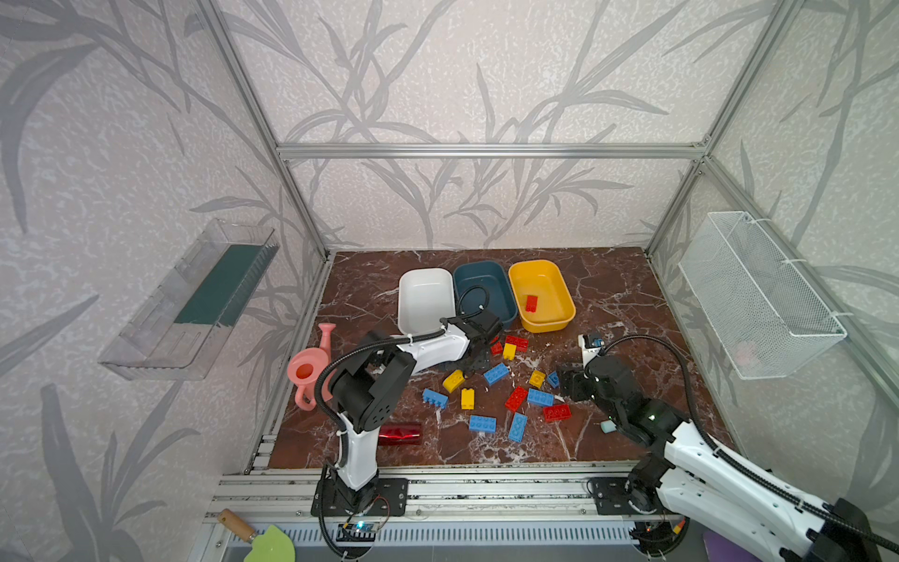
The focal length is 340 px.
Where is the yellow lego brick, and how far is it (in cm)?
(467, 396), 87.0 cm
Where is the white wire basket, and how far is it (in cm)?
(765, 328), 77.7 cm
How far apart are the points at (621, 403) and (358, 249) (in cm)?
98.2
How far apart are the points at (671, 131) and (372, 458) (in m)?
1.08
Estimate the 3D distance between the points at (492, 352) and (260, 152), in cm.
82.9
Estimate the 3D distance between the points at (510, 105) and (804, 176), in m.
0.66
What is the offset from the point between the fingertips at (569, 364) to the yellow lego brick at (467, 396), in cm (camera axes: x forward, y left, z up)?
4.2, 24.6, -9.2
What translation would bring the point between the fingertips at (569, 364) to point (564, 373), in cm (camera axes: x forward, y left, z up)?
-9.4, 3.6, 0.2
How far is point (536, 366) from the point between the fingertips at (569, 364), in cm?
14.0
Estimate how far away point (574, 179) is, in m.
1.07
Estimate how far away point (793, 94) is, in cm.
73.1
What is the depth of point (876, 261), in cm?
58.6
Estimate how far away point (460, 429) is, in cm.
84.4
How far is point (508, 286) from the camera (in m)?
1.05
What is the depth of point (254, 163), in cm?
90.1
